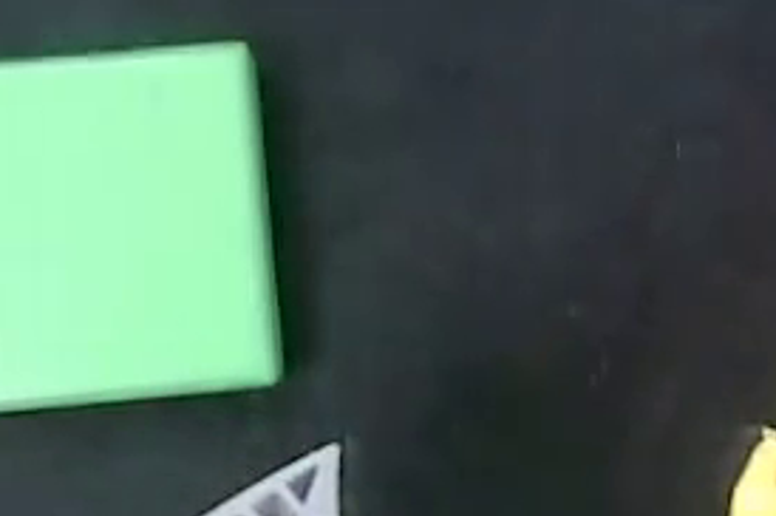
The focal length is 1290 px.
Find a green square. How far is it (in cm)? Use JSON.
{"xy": [92, 225], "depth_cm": 13.1}
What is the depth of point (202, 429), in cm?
14.1
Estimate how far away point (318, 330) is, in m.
0.14
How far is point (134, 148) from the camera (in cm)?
13.1
